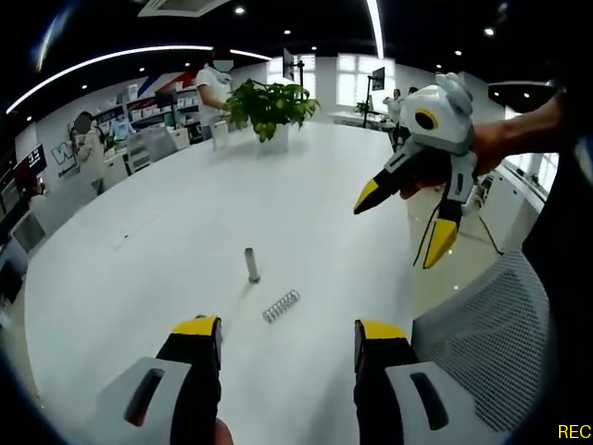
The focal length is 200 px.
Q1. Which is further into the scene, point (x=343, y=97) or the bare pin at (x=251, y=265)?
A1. point (x=343, y=97)

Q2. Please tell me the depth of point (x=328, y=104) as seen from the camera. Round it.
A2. approximately 4.3 metres

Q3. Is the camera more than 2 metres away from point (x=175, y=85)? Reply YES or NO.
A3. YES

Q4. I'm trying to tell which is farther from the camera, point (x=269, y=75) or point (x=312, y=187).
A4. point (x=269, y=75)

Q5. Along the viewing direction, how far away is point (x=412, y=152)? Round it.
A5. approximately 0.2 metres

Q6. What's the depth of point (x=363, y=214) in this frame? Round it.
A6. approximately 0.4 metres

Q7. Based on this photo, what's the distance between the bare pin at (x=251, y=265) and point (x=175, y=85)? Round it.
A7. approximately 6.0 metres

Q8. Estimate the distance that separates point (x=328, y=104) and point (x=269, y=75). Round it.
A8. approximately 2.1 metres

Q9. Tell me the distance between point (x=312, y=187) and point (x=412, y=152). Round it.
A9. approximately 0.3 metres

